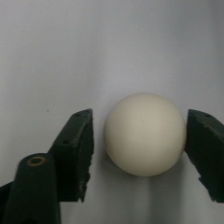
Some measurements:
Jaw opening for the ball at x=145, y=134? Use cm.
It measures about 3.3 centimeters.
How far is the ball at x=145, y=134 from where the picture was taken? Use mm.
I'd say 81 millimeters.
